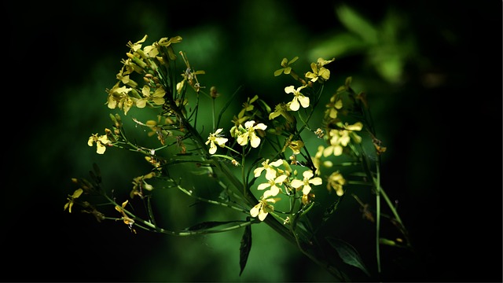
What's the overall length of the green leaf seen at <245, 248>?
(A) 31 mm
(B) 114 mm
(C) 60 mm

A

